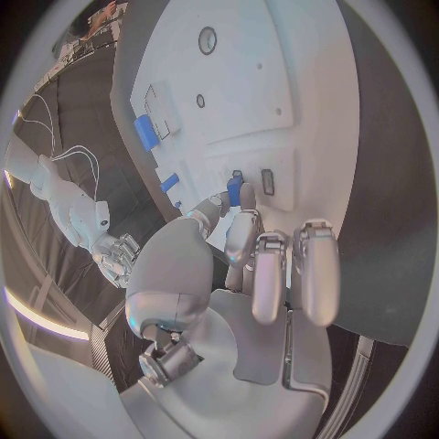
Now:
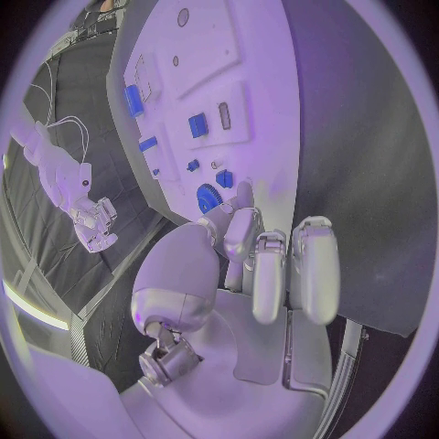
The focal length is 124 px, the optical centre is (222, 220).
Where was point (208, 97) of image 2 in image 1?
[248, 156]
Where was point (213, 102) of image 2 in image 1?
[254, 165]
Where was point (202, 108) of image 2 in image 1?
[239, 166]
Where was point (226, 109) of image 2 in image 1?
[270, 176]
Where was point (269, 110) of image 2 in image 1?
[318, 186]
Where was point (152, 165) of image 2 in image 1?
[174, 199]
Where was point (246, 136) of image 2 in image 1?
[290, 208]
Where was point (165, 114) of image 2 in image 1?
[186, 153]
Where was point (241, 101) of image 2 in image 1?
[290, 174]
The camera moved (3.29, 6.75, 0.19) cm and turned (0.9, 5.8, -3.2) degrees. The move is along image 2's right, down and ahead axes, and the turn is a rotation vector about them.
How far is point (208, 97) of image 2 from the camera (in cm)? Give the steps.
Same point in image 1: (248, 156)
Lens distortion: too large to triangulate
Depth by eye ≈ 11.8 cm
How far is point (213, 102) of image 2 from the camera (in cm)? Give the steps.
Same point in image 1: (254, 165)
Lens distortion: too large to triangulate
Depth by eye ≈ 11.9 cm
